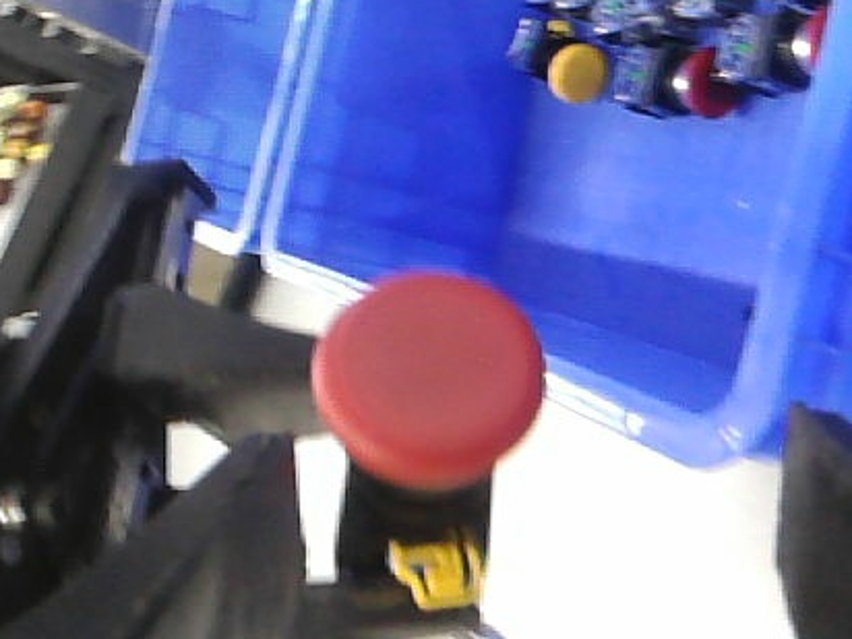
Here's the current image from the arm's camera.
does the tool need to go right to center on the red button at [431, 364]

No.

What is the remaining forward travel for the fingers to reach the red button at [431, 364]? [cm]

3.8 centimeters.

